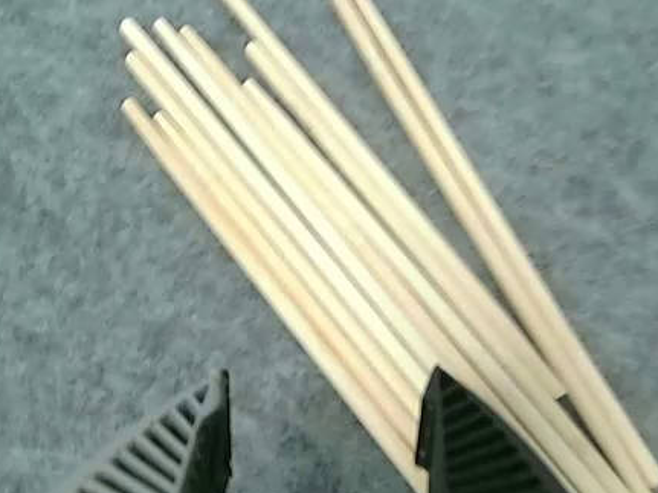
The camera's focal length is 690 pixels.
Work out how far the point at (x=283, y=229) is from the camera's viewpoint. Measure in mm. 187mm
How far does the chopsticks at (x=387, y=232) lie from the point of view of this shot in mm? 195mm
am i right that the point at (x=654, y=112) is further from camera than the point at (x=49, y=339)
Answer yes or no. Yes
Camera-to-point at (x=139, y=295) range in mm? 173mm
